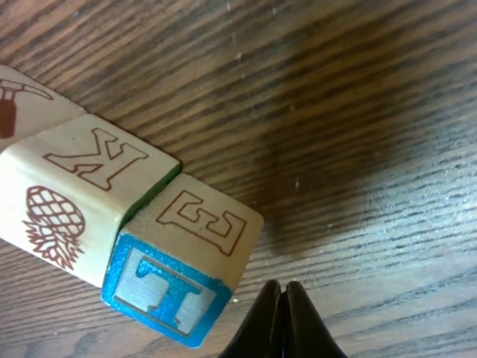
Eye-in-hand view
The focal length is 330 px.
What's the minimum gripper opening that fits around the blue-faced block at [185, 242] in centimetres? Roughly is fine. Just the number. 3
